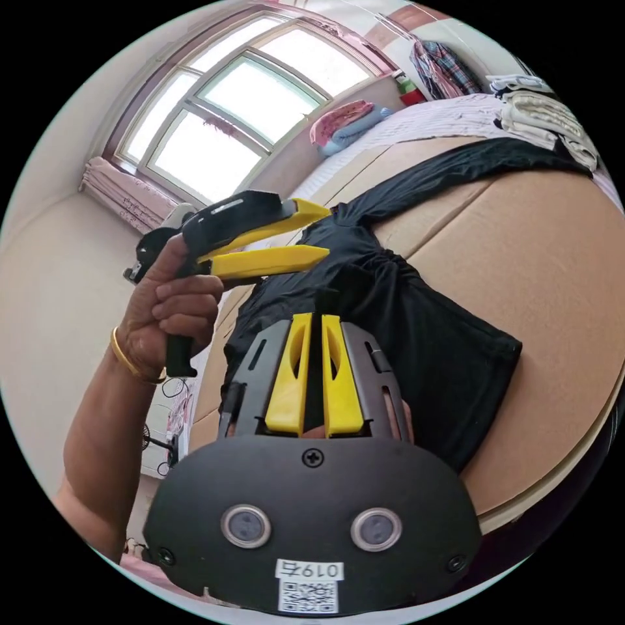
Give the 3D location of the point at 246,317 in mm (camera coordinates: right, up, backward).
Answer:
(-260, -2, -675)

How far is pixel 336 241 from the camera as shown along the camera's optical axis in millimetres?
423

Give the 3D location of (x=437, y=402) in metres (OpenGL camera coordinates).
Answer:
(0.114, -0.079, -0.135)

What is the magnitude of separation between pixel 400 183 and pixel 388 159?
0.924ft

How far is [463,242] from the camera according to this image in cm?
18.3

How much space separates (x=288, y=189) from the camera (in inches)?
78.35

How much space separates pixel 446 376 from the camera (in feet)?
0.455

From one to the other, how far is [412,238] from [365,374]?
0.273 metres

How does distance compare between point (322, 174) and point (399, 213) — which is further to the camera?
point (322, 174)

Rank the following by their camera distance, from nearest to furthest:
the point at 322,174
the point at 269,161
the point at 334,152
the point at 322,174, the point at 334,152, the point at 269,161

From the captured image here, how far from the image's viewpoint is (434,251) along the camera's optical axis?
0.705 ft

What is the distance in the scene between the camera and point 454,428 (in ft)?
0.367

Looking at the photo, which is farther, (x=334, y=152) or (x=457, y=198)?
(x=334, y=152)

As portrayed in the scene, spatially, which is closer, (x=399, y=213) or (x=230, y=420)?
(x=230, y=420)

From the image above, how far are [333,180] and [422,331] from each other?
959mm

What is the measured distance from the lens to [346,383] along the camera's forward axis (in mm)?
73

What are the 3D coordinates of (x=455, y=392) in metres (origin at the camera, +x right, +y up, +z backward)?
(0.127, -0.067, -0.127)

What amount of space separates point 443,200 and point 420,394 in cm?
31.5

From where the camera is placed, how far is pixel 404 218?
0.944 ft

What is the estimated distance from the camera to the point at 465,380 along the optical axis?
123mm

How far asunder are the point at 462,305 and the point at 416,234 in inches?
6.01

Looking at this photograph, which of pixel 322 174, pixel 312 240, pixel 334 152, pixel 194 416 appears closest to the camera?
pixel 312 240

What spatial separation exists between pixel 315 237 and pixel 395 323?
43.8 cm
